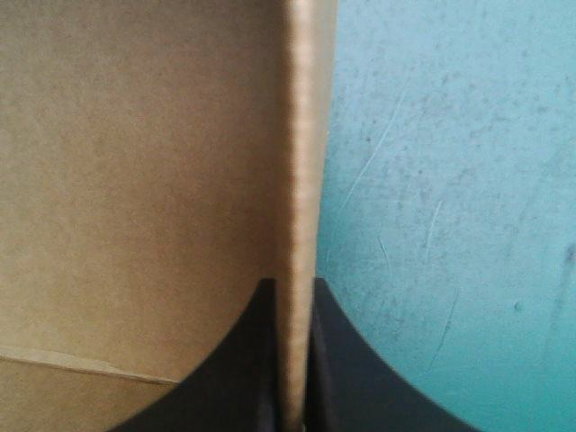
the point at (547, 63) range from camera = 9 inches
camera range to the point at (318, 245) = 9 inches
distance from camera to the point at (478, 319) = 9 inches
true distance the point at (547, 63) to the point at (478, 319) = 5 inches
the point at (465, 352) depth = 9 inches
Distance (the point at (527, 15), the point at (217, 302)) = 8 inches
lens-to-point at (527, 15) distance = 9 inches
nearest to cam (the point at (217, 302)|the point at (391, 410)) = The point at (391, 410)
